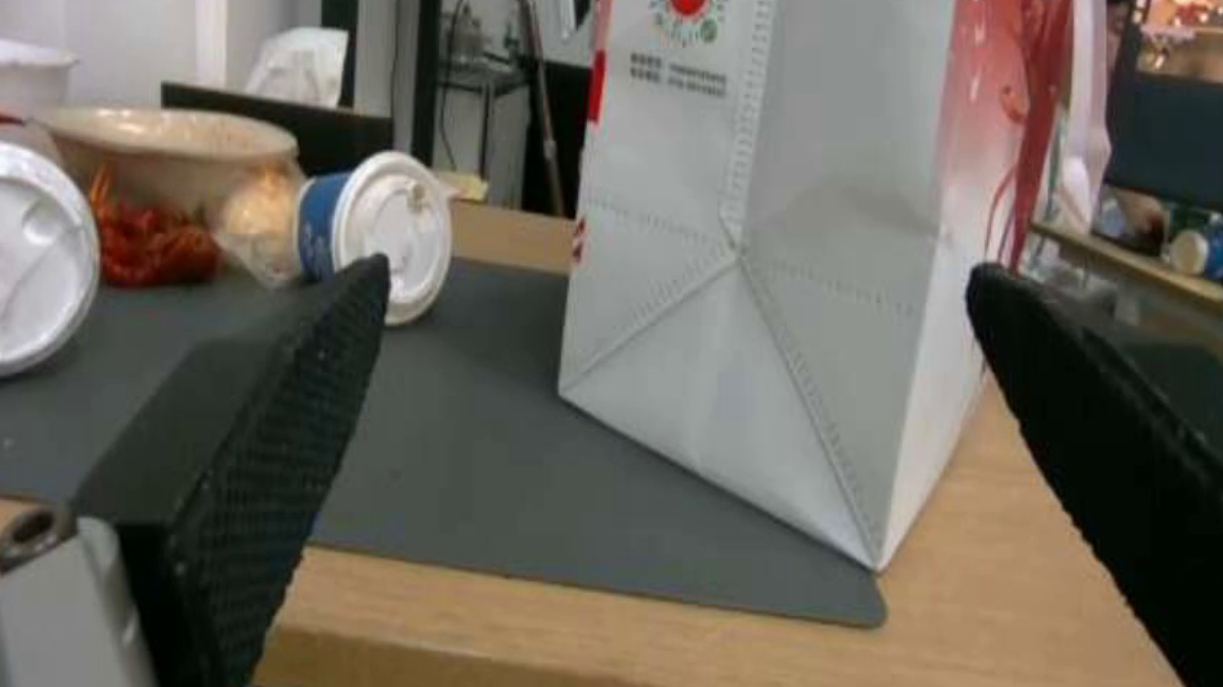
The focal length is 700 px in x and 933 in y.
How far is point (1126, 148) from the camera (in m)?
1.187
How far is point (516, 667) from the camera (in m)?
0.230
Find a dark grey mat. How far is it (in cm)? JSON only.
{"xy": [499, 464], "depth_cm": 33.8}
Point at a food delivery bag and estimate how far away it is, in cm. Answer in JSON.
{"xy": [787, 202], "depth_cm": 32.2}
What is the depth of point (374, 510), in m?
0.292
